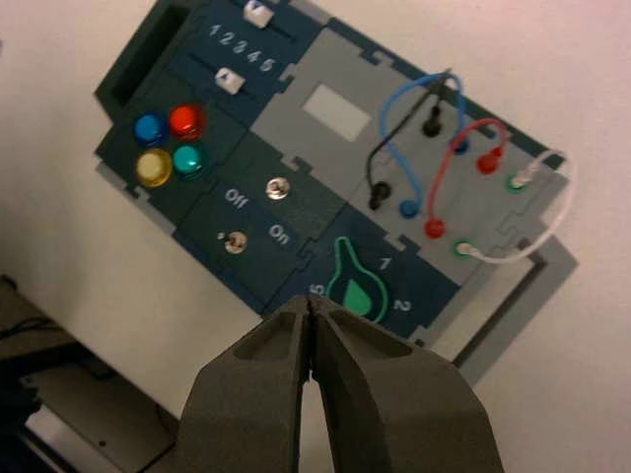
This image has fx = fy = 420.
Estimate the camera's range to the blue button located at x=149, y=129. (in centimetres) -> 33.9 cm.
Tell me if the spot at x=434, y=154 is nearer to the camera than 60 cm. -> Yep.
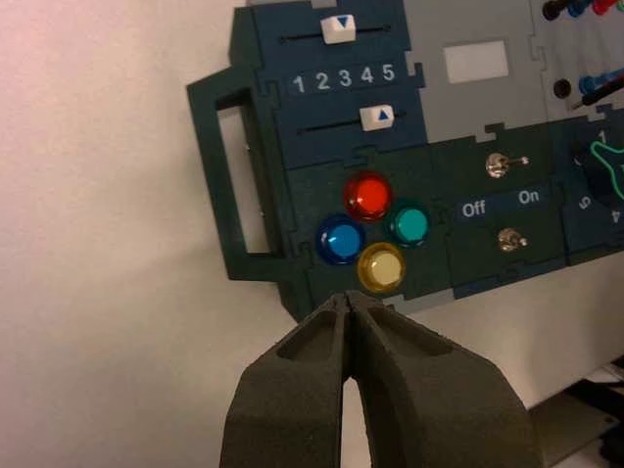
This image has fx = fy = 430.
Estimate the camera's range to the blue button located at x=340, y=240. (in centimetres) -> 26.0 cm.
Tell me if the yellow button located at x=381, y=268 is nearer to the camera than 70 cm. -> Yep.
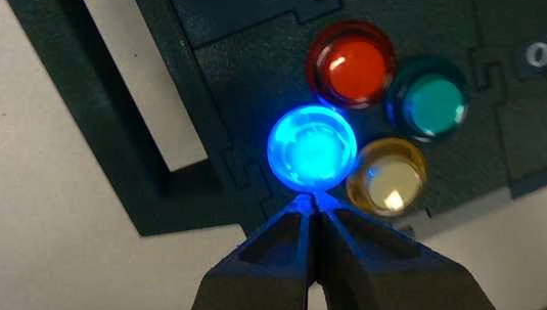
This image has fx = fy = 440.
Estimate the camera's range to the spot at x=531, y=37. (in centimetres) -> 16.2 cm.
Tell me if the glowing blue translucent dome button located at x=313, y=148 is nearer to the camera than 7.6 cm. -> Nope.
